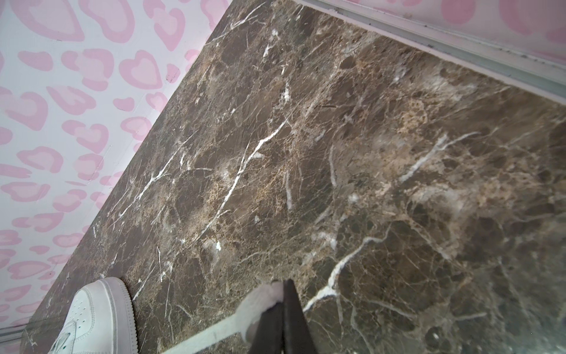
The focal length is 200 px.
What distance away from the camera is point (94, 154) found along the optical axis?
45.6 cm

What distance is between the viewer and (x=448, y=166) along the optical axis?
0.151 m

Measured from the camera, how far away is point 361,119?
0.196 meters

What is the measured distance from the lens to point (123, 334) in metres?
0.291

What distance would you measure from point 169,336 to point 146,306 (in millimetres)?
74

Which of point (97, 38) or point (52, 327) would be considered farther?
point (52, 327)

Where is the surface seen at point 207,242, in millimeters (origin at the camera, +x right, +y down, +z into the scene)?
(-102, 82, 270)

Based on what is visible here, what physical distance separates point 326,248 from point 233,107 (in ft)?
0.772

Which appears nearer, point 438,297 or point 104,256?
point 438,297

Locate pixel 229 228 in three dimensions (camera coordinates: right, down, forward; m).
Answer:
(-0.068, 0.062, 0.254)

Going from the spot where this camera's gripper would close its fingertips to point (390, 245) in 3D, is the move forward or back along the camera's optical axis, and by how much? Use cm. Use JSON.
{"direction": "forward", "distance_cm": 6.5}

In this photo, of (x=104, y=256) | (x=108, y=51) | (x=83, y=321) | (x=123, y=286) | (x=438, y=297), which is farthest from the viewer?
(x=104, y=256)

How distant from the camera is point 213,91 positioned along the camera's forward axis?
13.68 inches

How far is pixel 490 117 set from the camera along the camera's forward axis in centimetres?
14.5

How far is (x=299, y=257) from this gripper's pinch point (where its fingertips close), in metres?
0.107

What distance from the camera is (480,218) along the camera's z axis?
136 mm

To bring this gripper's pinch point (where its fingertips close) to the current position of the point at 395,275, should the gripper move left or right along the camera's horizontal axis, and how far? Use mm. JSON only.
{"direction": "right", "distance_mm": 88}

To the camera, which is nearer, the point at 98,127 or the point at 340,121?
the point at 340,121

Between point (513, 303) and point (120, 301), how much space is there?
1.521 ft

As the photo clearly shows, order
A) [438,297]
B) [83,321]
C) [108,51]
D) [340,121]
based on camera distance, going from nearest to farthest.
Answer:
[438,297] < [340,121] < [83,321] < [108,51]

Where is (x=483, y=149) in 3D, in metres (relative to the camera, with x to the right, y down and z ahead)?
(0.145, -0.019, 0.143)

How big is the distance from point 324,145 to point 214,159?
0.573 feet

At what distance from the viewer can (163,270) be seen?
30.6 cm

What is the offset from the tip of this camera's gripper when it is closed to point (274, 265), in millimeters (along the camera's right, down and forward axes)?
(-8, 36, 115)

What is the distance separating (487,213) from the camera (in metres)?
0.135

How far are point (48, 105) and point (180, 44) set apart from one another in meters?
0.265

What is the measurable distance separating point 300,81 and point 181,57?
0.327m
